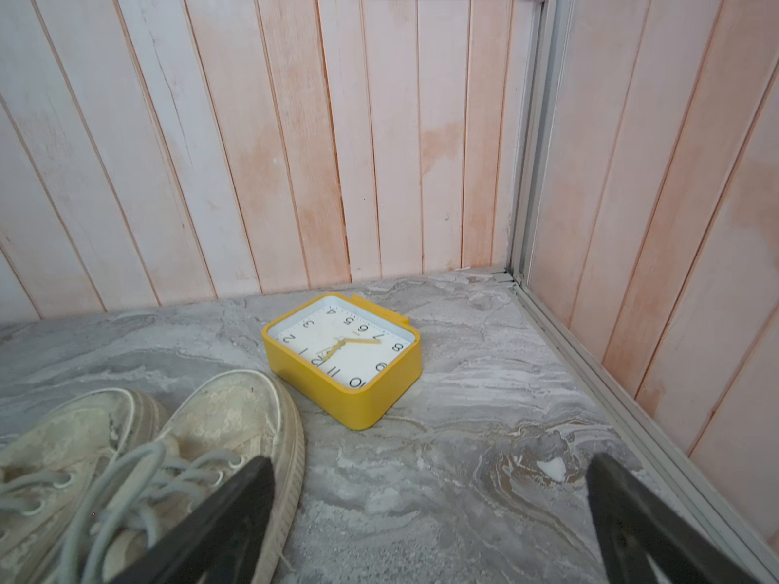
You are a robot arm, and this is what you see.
(1) What's the forward offset of the yellow clock from the fingertips along the tool axis? In inches, please. Tell me briefly.
Solution: Roughly 7.7 inches.
(2) find the forward offset of the beige sneaker at x=44, y=471 from the fingertips along the gripper's pointing direction
In inches, please. Tell me briefly.
Solution: Estimated 2.6 inches.
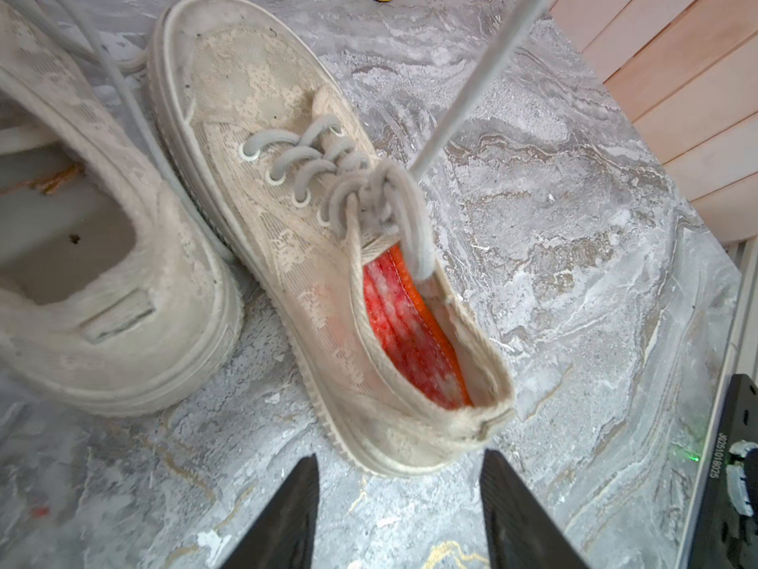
(3) What's the forward offset of the beige laced shoe at x=261, y=130 from the fingertips along the tool axis? In inches, please. Tell me briefly.
Solution: Roughly 3.8 inches.
(4) find the forward offset of the orange-red insole from the fingertips along the gripper's pointing direction
In inches, please. Tell me briefly.
Solution: Estimated 2.1 inches.
